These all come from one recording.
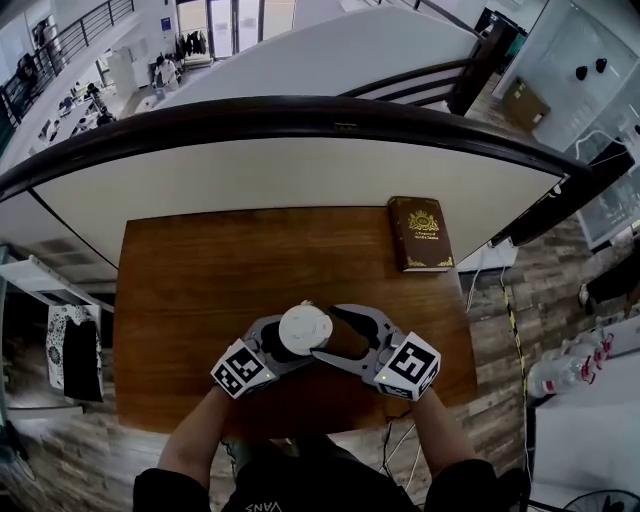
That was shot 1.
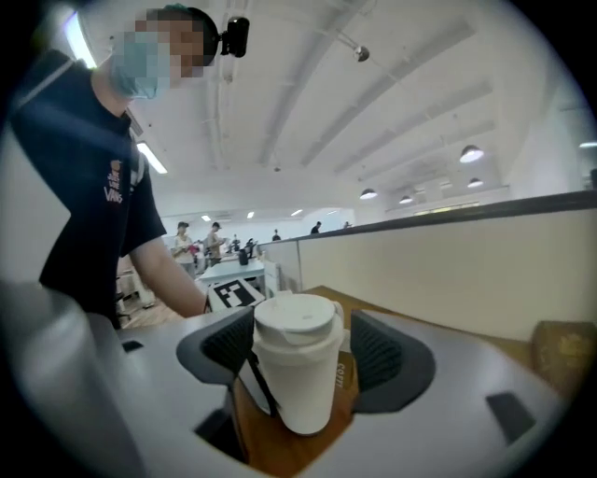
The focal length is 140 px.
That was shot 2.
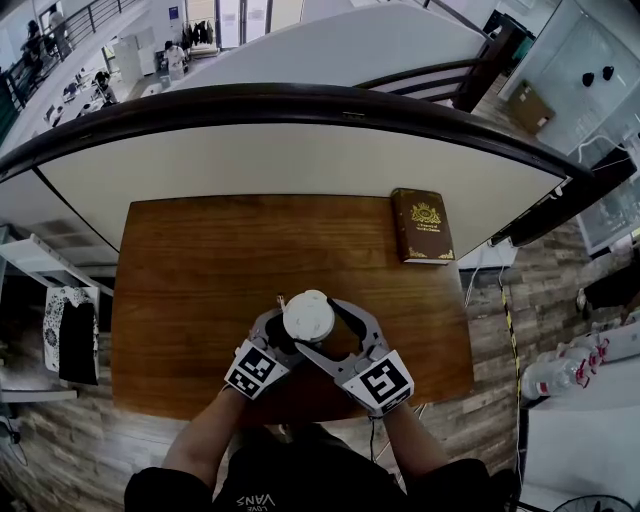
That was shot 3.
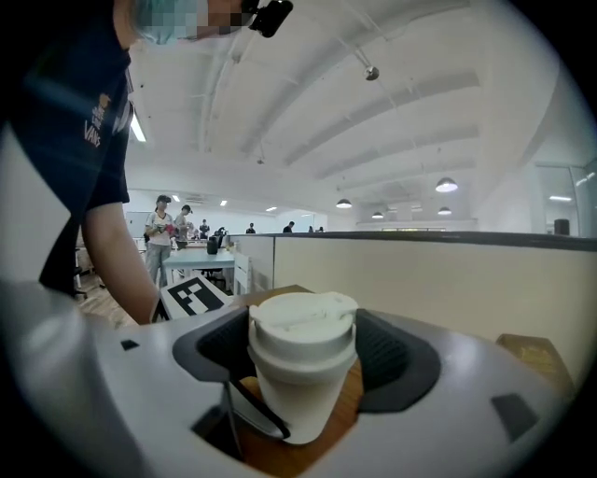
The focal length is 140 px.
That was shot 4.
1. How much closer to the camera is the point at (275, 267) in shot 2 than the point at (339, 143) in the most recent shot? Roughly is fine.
2.3 metres
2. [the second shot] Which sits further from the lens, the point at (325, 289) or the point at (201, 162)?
the point at (201, 162)
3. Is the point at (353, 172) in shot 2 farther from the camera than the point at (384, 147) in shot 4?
yes
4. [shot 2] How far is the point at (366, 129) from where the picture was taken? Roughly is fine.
roughly 2.9 metres
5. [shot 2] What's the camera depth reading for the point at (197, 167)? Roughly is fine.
roughly 3.5 metres
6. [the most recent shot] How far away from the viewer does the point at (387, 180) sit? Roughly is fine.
roughly 4.2 metres
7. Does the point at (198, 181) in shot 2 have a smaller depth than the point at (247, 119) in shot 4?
no
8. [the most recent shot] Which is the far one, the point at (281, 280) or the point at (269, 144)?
the point at (269, 144)
